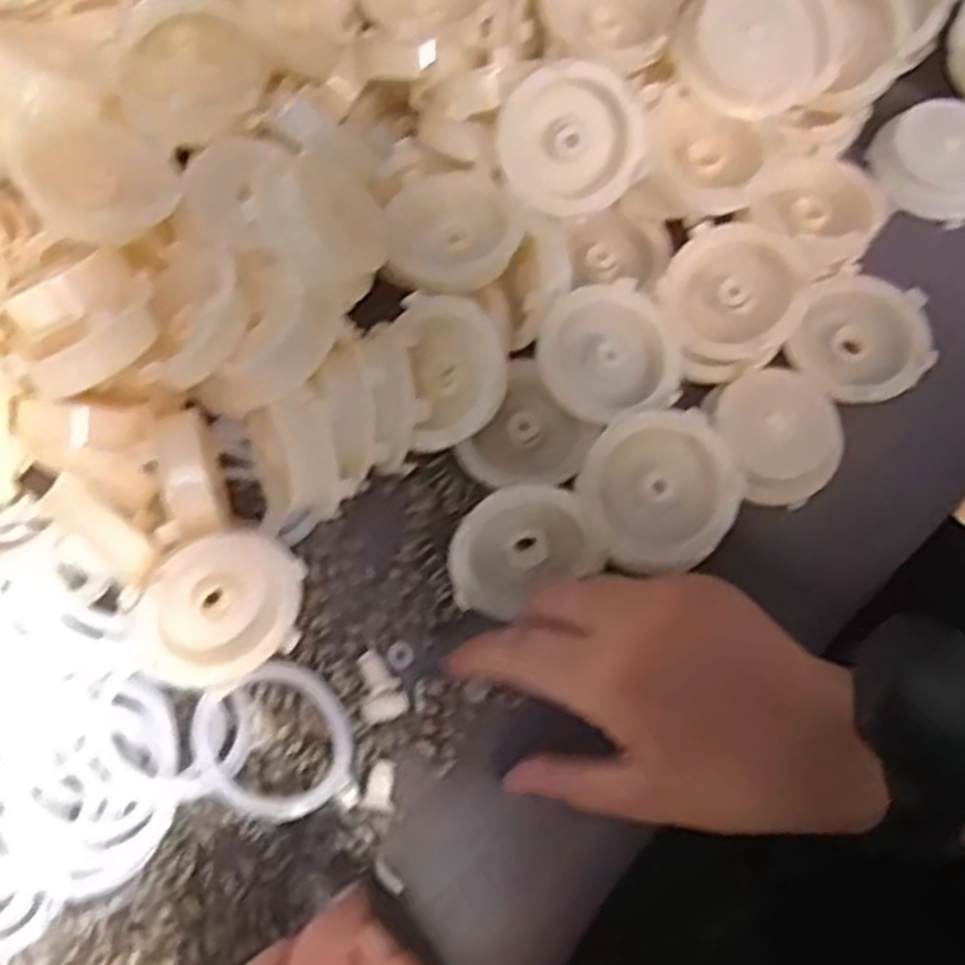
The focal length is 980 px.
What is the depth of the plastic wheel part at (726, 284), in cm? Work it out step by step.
Endpoints: (657, 285), (808, 285)
Real span ≈ 5.7 cm
Span in the image = 808 - 657 = 151 px
Distance from the camera = focal length · real span / span in the image = 980 · 5.7 / 151 = 37.0 cm
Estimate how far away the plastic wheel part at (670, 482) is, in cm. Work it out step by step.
Endpoints: (575, 488), (745, 488)
Real span ≈ 6.0 cm
Span in the image = 745 - 575 = 170 px
Distance from the camera = focal length · real span / span in the image = 980 · 6.0 / 170 = 34.6 cm
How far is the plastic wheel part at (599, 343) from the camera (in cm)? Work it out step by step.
Endpoints: (535, 352), (679, 353)
Real span ≈ 5.3 cm
Span in the image = √((679 - 535)² + (353 - 352)²) = 144 px
Distance from the camera = focal length · real span / span in the image = 980 · 5.3 / 144 = 36.1 cm
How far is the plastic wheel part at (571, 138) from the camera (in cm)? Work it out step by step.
Endpoints: (571, 59), (571, 217)
Real span ≈ 5.9 cm
Span in the image = 217 - 59 = 158 px
Distance from the camera = focal length · real span / span in the image = 980 · 5.9 / 158 = 36.6 cm
